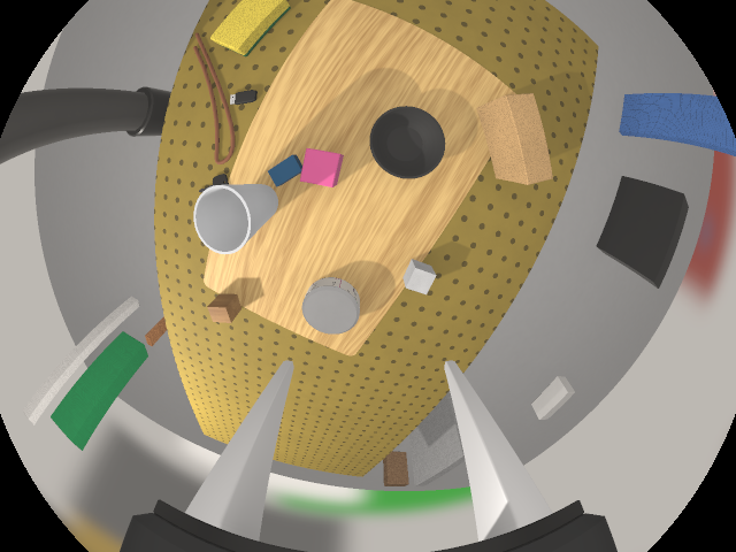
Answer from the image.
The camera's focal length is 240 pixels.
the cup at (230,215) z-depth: 27 centimetres
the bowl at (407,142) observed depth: 27 centimetres
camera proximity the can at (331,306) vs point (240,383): the can at (331,306)
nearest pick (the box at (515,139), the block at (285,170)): the box
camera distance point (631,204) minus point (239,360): 43 centimetres
